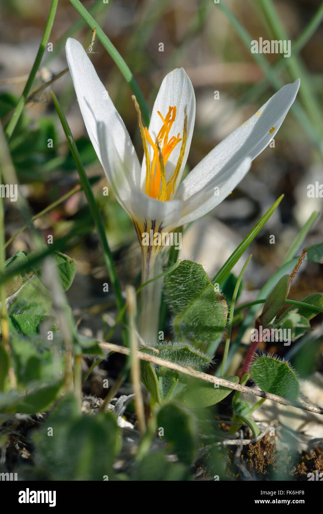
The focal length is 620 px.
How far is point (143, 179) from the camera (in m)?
0.12
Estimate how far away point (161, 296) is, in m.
0.13
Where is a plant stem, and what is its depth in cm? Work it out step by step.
Position in the image: (135, 361)
Opposite edges: (130, 286), (142, 433)
Size in the image = √((142 − 130)² + (433 − 286)²) = 147 px
Physical size ≈ 2.3 cm
Distance = focal length × physical size ÷ size in the image = 620 × 2.3 ÷ 147 = 9.7 cm
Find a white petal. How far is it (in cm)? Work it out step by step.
Position in the image: (100, 111)
Opposite edges: (68, 38), (138, 186)
Size in the image = √((138 − 68)² + (186 − 38)²) = 164 px
Physical size ≈ 3.1 cm
Distance = focal length × physical size ÷ size in the image = 620 × 3.1 ÷ 164 = 11.7 cm
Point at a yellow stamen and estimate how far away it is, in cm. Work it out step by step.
Position in the image: (143, 144)
Opposite edges: (133, 94), (150, 183)
Size in the image = √((150 − 133)² + (183 − 94)²) = 91 px
Physical size ≈ 1.7 cm
Distance = focal length × physical size ÷ size in the image = 620 × 1.7 ÷ 91 = 11.6 cm
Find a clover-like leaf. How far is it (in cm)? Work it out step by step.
Position in the image: (195, 304)
Opposite edges: (181, 262), (209, 342)
Size in the image = √((209 − 181)² + (342 − 262)²) = 85 px
Physical size ≈ 1.7 cm
Distance = focal length × physical size ÷ size in the image = 620 × 1.7 ÷ 85 = 12.4 cm
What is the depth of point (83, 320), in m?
0.15
